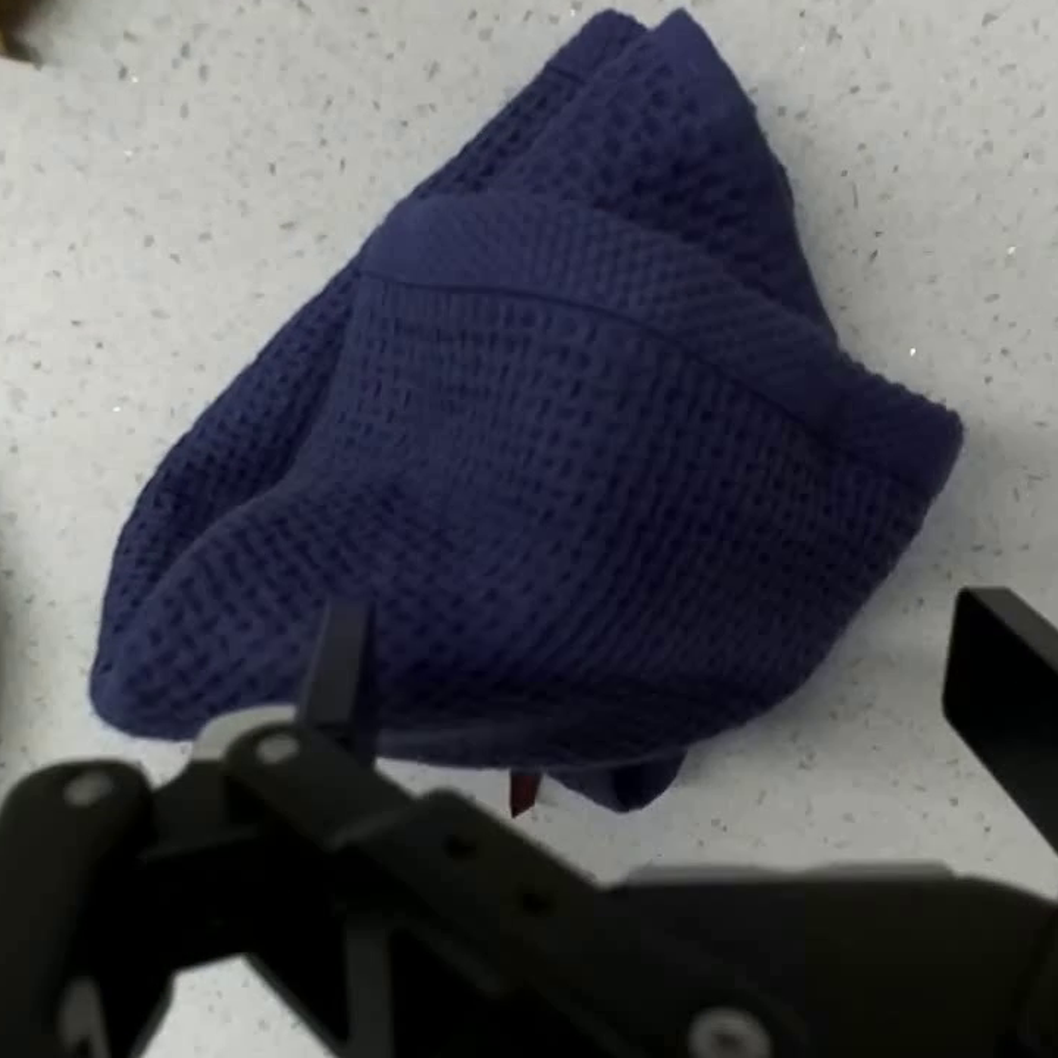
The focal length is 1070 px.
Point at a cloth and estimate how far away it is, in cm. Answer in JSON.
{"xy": [553, 445], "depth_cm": 18.2}
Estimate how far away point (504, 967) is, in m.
0.078
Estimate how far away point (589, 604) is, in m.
0.186
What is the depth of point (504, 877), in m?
0.085
